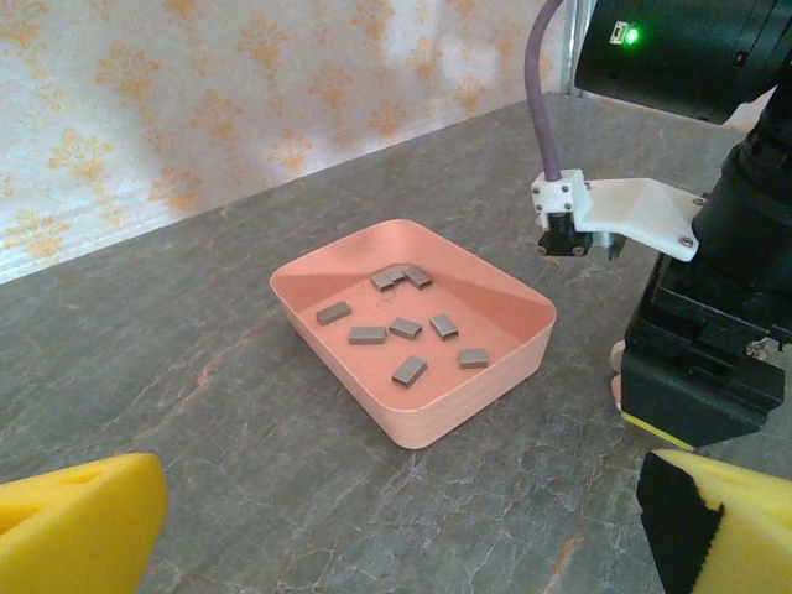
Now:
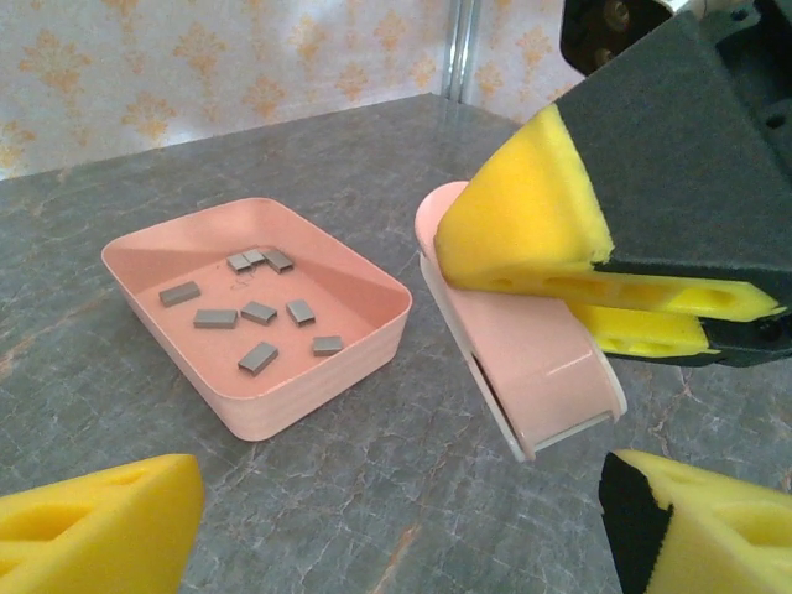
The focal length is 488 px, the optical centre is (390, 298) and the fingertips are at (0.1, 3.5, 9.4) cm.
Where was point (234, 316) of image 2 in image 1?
[383, 332]
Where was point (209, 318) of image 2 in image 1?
[362, 335]
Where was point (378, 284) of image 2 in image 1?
[518, 296]
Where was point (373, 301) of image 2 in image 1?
[514, 313]
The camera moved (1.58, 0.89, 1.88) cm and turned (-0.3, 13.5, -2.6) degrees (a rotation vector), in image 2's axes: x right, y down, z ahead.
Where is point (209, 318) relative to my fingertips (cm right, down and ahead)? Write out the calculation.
Match in image 1: (362, 335)
Lens distortion: small
Without the rotation = (362, 335) rotated by (0.3, -13.5, 2.6) degrees = (241, 330)
Shift in x = 241 − 209 = 32 px
Pixels from centre = 241 − 390 = -149 px
Depth = (focal length × move right − pixels from centre × move ahead) / shift = (488 × 1.58 − (-149) × 1.88) / 32 = (771.04 − (-280.12)) / 32 = 1051.16 / 32 = 32.8 cm
Right of the camera = (x − centre x) × depth / focal length = (209 − 390) × 32.8 / 488 = -12.2 cm
Down from the camera = (y − centre y) × depth / focal length = (318 − 298) × 32.8 / 488 = 1.3 cm
From the fingertips = (right, down, depth) − fingertips = (-12.2, 1.3, 32.8) − (0.1, 3.5, 9.4) = (-12.3, -2.2, 23.4) cm
Between the fingers? no
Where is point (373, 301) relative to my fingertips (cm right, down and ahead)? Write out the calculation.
Match in image 1: (514, 313)
Lens distortion: small
Without the rotation = (514, 313) rotated by (0.3, -13.5, 2.6) degrees = (396, 313)
Shift in x = 396 − 373 = 23 px
Pixels from centre = 396 − 390 = 6 px
Depth = (focal length × move right − pixels from centre × move ahead) / shift = (488 × 1.58 − 6 × 1.88) / 23 = (771.04 − 11.28) / 23 = 759.76 / 23 = 33.0 cm
Right of the camera = (x − centre x) × depth / focal length = (373 − 390) × 33.0 / 488 = -1.1 cm
Down from the camera = (y − centre y) × depth / focal length = (301 − 298) × 33.0 / 488 = 0.2 cm
From the fingertips = (right, down, depth) − fingertips = (-1.1, 0.2, 33.0) − (0.1, 3.5, 9.4) = (-1.2, -3.3, 23.6) cm
Between the fingers? no
